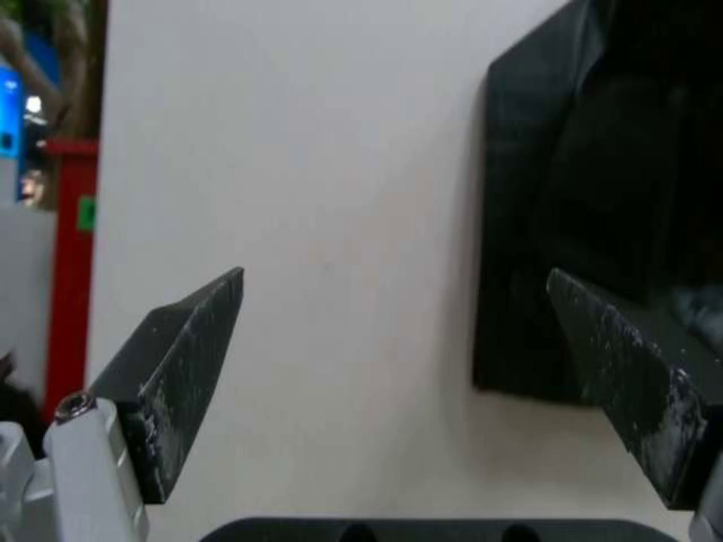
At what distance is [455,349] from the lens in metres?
0.410

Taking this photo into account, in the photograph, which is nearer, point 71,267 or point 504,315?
point 504,315

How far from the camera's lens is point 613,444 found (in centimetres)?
41.7

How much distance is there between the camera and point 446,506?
0.419m

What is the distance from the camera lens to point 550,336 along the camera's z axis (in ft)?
1.241

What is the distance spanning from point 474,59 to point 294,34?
0.655ft

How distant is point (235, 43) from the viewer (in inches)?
16.25

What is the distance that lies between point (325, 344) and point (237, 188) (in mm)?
165

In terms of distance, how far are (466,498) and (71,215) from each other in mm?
621

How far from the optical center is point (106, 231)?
0.426m

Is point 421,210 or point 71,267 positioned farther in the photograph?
point 71,267

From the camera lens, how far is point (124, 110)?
1.388 ft

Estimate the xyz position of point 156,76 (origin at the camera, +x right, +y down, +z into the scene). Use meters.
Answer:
(-0.237, -0.171, 0.419)

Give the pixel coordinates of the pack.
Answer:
(573, 189)

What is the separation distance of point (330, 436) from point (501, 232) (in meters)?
0.250

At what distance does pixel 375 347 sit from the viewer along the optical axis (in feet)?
1.353

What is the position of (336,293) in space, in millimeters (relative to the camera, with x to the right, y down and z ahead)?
(-29, 16, 412)
